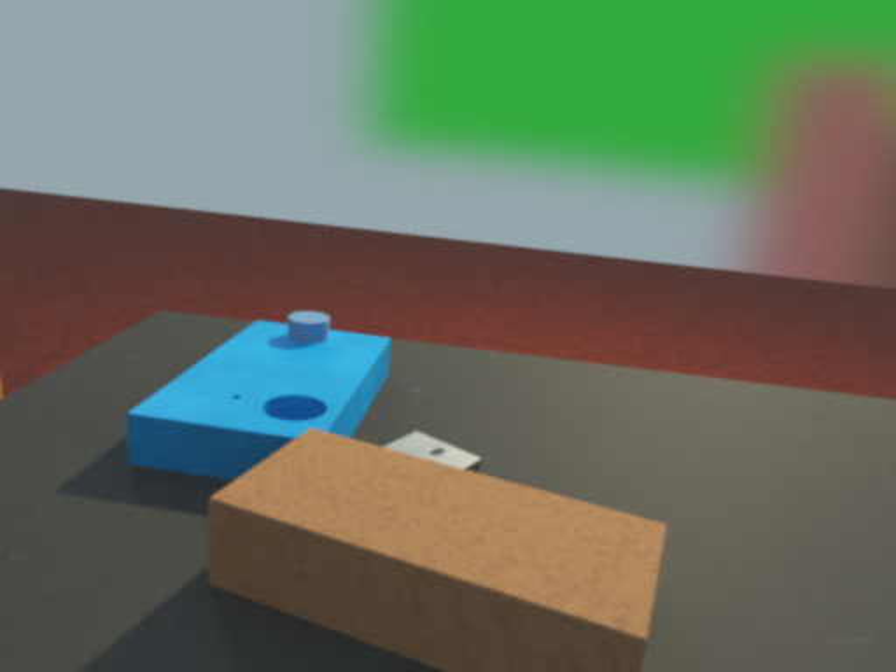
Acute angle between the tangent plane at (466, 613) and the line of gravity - 0°
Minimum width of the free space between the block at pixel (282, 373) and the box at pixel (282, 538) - 0.4 inches
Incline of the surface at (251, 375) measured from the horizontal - 0°
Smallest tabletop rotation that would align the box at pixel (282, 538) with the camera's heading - 71°
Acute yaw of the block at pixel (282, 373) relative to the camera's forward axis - 5°
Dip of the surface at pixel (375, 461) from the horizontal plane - 0°
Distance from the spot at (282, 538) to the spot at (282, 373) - 8.6 inches
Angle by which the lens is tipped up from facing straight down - 72°
